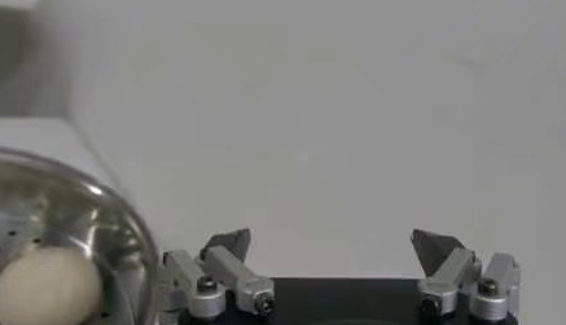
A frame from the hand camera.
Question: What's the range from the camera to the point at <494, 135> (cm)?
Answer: Depth: 33.6 cm.

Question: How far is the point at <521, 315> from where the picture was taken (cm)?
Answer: Maybe 33.7 cm.

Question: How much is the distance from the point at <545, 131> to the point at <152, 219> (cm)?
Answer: Roughly 59.6 cm.

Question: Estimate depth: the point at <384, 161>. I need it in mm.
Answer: 410 mm or so.

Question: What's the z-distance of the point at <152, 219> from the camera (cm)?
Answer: The point at <152, 219> sits about 72.0 cm away.

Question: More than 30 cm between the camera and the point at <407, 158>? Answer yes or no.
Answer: Yes

